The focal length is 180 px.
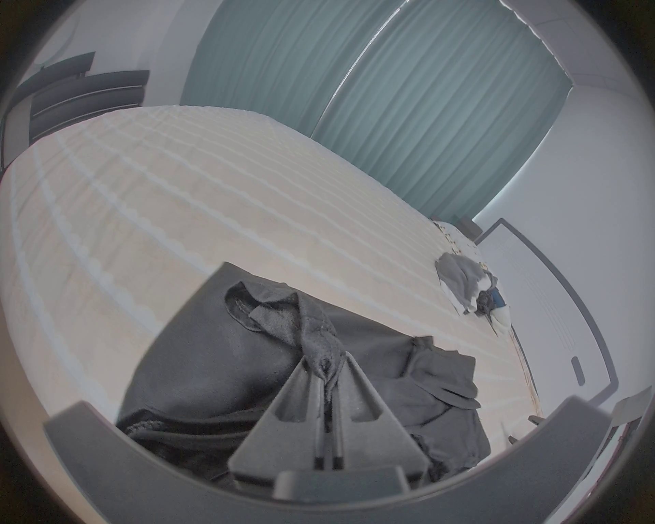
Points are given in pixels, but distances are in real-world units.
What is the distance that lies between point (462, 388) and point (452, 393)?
0.026 m

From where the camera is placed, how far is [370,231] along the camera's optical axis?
44.5 centimetres

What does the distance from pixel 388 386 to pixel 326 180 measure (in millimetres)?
554

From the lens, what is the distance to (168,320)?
0.369 ft

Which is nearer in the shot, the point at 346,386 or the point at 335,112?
the point at 346,386

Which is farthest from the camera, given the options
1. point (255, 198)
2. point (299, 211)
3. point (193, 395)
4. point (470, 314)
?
point (470, 314)

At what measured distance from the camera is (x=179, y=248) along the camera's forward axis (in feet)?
0.520

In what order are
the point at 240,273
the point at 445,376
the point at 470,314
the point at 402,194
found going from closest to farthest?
the point at 240,273 → the point at 445,376 → the point at 470,314 → the point at 402,194

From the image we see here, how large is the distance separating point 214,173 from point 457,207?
1.926 m

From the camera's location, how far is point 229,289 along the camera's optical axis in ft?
0.478

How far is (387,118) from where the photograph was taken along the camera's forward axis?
113.2cm

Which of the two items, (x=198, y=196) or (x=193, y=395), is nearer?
(x=193, y=395)

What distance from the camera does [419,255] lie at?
21.03 inches

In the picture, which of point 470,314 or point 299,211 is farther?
point 470,314

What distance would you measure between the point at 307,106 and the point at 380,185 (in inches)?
37.24

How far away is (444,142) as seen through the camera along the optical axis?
3.695 ft

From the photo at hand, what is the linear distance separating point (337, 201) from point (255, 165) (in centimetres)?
22.6

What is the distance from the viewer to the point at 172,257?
0.149m

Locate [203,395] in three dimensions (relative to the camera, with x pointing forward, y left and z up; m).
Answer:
(0.089, 0.085, -0.092)

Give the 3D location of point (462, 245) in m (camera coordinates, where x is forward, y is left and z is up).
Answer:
(0.963, -0.872, 0.110)

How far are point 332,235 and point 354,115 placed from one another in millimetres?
1423

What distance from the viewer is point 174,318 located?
0.115m

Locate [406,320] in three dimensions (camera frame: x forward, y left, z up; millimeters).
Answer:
(279, -136, -99)
